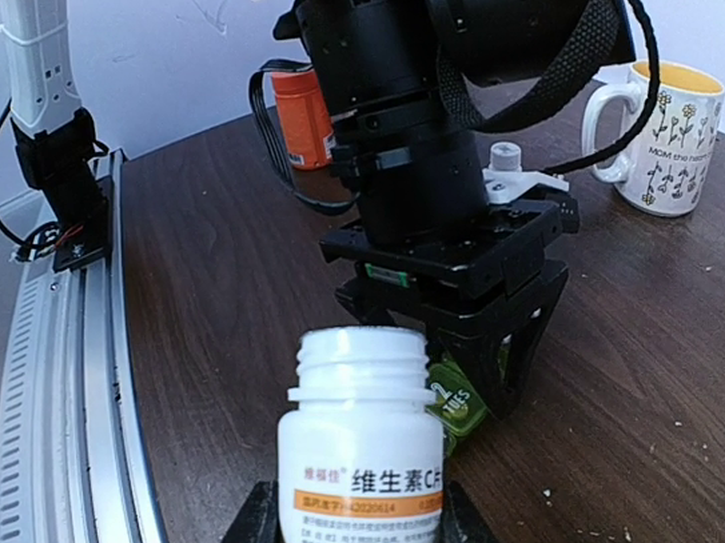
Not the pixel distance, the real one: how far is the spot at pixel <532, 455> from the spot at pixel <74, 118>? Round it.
0.48 m
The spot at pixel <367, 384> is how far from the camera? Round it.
0.08 m
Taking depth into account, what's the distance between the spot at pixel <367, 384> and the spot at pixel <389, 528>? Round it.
0.03 m
